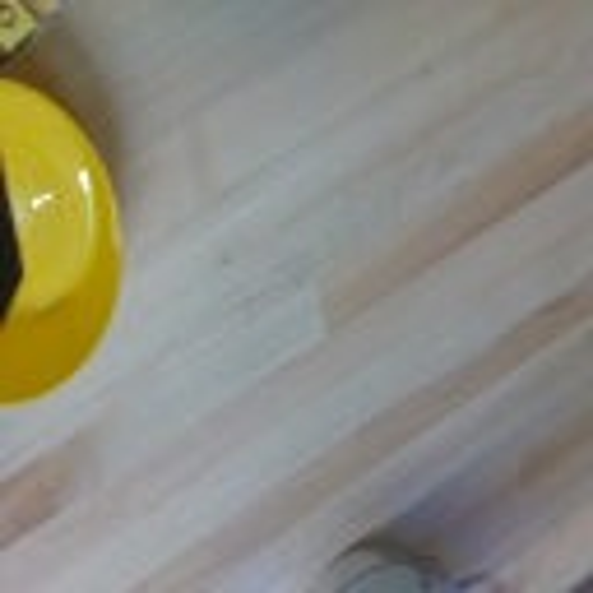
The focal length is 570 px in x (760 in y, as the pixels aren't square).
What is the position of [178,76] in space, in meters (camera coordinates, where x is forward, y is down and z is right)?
(0.331, -0.094, -0.068)

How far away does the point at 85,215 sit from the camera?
339mm

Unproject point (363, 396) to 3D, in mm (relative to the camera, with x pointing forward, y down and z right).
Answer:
(445, 59, 51)

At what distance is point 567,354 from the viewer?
0.50m

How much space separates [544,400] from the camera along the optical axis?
1.672ft

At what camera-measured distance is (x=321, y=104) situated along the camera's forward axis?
36.2cm

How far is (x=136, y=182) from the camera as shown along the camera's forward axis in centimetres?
34.2

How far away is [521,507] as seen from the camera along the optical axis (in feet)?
1.79

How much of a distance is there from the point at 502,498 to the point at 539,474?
40 millimetres

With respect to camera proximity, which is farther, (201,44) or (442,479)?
(442,479)

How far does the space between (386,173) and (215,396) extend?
166 mm

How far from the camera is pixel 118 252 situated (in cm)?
33.5

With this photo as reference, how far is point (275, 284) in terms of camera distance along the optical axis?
1.283ft

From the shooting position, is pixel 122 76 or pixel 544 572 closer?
pixel 122 76

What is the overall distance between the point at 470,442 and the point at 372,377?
0.12 meters

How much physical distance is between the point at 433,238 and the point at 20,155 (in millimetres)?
273

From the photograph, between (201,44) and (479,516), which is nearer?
(201,44)

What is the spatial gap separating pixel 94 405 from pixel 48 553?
3.65 inches

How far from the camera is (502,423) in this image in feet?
1.65

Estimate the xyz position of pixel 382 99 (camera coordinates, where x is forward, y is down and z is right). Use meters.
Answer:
(0.373, -0.095, 0.055)

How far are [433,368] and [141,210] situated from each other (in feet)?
0.81
